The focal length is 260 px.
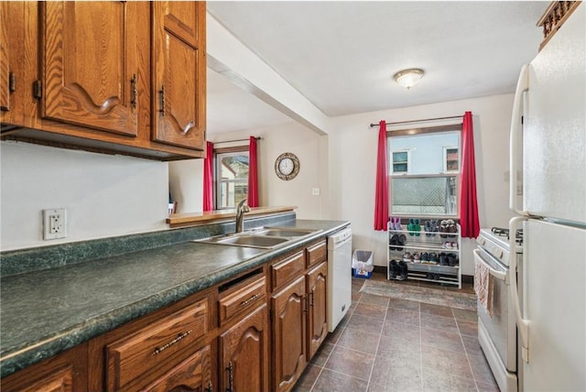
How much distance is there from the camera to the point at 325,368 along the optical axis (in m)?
1.86

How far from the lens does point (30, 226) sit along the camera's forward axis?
102 cm

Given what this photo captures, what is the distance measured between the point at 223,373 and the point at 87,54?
1264 millimetres

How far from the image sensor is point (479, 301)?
2031mm

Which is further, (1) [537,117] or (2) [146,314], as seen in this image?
(1) [537,117]

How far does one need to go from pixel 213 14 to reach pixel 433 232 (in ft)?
11.6

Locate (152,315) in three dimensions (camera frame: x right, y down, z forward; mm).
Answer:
(-408, 347, 769)

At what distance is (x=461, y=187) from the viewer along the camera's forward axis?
3.53 m

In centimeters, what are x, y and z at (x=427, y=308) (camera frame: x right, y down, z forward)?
(143, 120, 283)

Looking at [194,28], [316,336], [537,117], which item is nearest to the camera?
[537,117]

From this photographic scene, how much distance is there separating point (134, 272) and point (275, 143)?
409 centimetres

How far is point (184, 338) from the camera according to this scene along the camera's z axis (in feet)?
2.82

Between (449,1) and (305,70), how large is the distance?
51.4 inches

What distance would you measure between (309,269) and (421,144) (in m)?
3.04

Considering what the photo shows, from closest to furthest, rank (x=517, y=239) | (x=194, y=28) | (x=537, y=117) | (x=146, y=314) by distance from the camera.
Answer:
(x=146, y=314), (x=537, y=117), (x=194, y=28), (x=517, y=239)

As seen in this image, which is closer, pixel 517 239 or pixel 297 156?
pixel 517 239

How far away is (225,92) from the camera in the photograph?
3.32 metres

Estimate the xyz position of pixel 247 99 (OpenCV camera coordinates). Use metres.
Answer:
(-0.61, -1.29, 3.54)

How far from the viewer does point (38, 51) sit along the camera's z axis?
31.5 inches

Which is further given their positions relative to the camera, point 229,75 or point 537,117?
point 229,75

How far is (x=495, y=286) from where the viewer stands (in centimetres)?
170

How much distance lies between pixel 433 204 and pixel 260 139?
313cm

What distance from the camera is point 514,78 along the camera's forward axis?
2.94 metres
